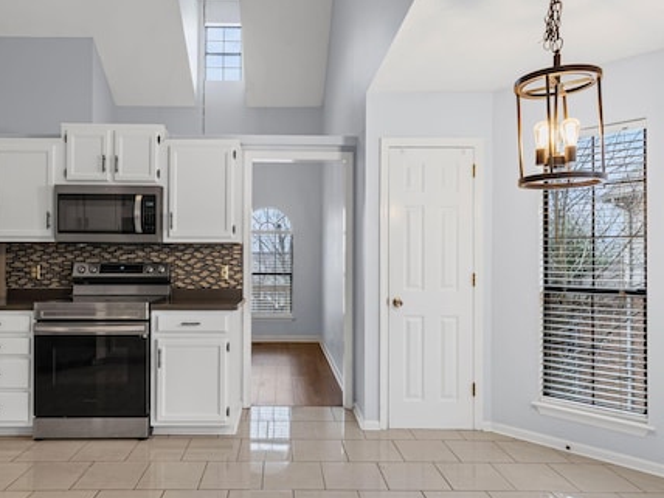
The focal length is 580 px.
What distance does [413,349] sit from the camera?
13.7 ft

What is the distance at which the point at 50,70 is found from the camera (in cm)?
622

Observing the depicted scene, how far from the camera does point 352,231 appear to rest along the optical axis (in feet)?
15.7

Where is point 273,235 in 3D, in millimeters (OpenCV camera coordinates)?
(-914, -212, 9040)

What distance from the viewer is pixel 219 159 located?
4264 millimetres

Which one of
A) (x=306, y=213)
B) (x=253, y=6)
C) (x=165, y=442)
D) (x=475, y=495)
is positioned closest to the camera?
(x=475, y=495)

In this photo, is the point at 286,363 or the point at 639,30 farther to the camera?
the point at 286,363

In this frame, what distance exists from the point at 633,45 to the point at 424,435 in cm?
270

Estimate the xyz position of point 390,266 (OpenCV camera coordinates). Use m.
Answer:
(0.41, 0.13, 4.21)

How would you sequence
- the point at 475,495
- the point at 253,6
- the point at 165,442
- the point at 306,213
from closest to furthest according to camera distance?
1. the point at 475,495
2. the point at 165,442
3. the point at 253,6
4. the point at 306,213

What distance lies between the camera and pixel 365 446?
378 cm

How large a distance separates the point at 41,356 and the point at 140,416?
30.1 inches

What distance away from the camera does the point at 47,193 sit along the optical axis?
4095 millimetres

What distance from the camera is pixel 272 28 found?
7230 mm

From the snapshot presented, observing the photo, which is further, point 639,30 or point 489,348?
point 489,348

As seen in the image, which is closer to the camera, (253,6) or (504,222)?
(504,222)

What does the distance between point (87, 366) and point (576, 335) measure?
316cm

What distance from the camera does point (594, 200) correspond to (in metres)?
3.73

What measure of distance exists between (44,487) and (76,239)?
179cm

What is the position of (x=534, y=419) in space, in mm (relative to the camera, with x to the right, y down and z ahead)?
(1349, 1146, 3955)

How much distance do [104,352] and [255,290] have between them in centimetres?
530

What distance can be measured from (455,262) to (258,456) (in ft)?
6.26

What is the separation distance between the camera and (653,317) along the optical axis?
345cm
